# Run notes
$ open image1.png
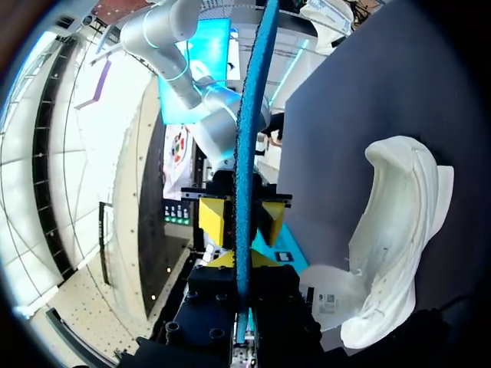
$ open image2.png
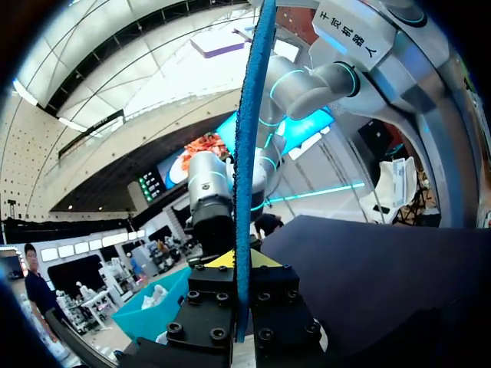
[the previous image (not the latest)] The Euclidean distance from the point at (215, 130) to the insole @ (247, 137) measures 11.1 inches.
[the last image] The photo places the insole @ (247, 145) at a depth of 2.5 inches.
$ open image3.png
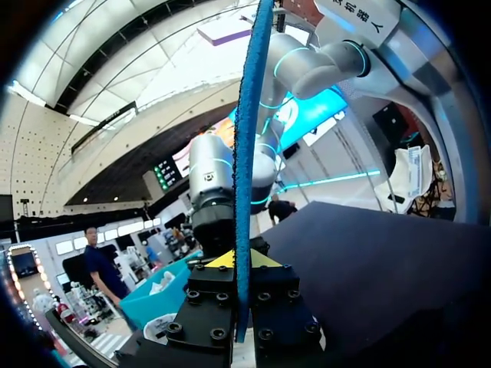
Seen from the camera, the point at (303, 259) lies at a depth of 16.6 inches.
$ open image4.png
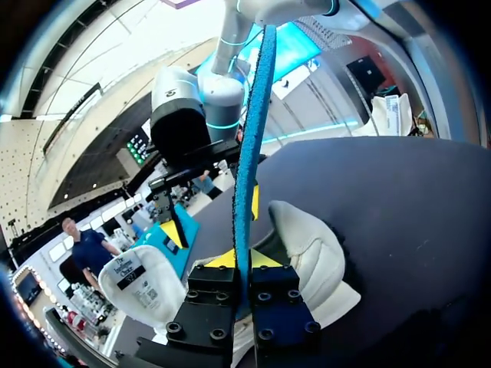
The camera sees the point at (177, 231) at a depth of 6.7 inches.
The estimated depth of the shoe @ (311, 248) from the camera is 3.9 inches.
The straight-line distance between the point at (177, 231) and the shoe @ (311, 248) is 5.6 inches.
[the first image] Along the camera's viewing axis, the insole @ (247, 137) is 2.4 inches out.
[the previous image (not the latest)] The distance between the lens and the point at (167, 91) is 181.0 inches.
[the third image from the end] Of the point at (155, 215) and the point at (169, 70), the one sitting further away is the point at (155, 215).
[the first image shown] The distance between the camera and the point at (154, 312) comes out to 174.3 inches.
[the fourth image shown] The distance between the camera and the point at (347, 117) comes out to 102.4 inches.
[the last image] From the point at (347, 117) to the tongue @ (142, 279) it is 144.5 inches.
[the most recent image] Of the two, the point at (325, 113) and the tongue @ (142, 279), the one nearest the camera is the tongue @ (142, 279).
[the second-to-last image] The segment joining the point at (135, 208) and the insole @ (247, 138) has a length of 311.6 inches.
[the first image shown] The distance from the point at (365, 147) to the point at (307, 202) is 11.5 inches.
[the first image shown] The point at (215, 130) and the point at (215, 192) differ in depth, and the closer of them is the point at (215, 192).
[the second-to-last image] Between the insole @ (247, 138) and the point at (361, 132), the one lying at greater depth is the point at (361, 132).
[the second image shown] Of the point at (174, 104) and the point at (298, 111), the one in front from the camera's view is the point at (298, 111).
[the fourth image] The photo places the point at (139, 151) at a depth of 227.0 inches.
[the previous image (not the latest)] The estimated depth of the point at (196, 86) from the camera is 193.5 inches.
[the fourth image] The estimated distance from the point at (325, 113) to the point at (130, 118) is 254.0 inches.
